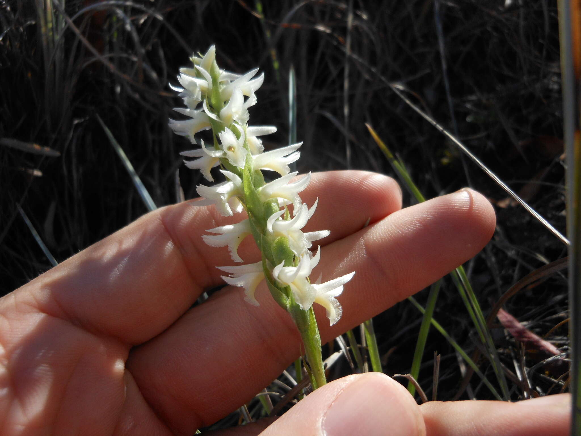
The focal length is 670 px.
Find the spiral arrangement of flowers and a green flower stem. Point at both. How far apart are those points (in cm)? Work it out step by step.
Spiral arrangement of flowers: at (256, 197), depth: about 16.0 cm
Green flower stem: at (268, 244), depth: about 15.8 cm
Difference in the image plane: about 1.2 cm
Depth difference = 16.0 - 15.8 = 0.2 cm
Total distance = sqrt(difference in the image plane^2 + depth difference^2) = sqrt(1.2^2 + 0.2^2) = 1.2 cm
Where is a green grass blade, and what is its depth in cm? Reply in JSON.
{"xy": [456, 274], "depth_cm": 20.2}
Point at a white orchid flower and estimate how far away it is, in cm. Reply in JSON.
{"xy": [294, 229], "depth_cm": 15.8}
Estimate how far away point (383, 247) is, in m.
0.198
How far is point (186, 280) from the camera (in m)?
0.209
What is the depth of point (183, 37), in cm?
27.6
